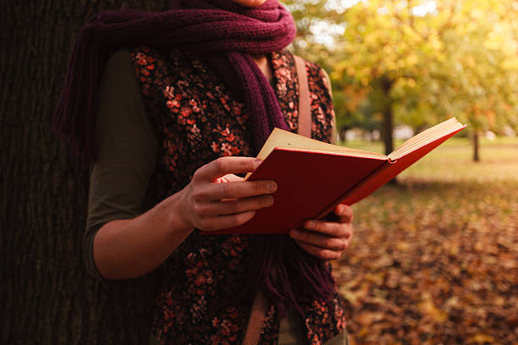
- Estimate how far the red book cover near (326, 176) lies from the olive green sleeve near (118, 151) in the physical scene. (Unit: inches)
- The segment joining the olive green sleeve near (118, 151) and the red book cover near (326, 176) has a length of 13.7 in.
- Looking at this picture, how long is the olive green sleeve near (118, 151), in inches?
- The longest visible dimension of the olive green sleeve near (118, 151) is 14.5 in.
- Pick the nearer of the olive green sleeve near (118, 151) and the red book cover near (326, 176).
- Of the olive green sleeve near (118, 151) and the red book cover near (326, 176), nearest the camera position is the red book cover.
